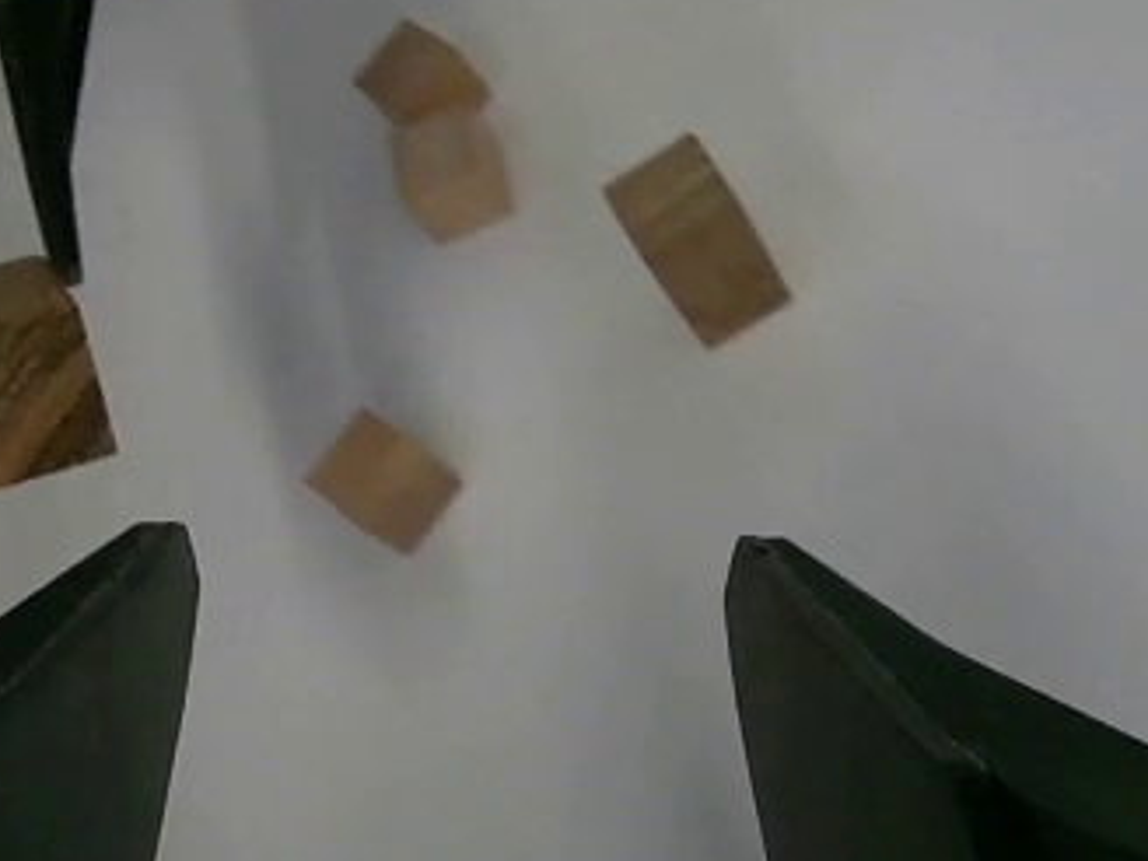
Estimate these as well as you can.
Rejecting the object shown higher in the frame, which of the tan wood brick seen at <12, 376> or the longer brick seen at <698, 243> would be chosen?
the tan wood brick
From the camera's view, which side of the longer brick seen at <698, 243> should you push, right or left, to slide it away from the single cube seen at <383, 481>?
left
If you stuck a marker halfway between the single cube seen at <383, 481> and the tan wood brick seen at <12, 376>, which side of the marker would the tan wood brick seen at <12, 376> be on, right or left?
left
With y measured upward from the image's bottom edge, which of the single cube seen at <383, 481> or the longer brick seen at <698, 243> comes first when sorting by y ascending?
the single cube
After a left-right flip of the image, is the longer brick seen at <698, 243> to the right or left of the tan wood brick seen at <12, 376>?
left
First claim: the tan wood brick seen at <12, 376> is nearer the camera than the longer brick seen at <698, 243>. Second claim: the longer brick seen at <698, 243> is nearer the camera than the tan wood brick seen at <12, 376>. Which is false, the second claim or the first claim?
the second claim
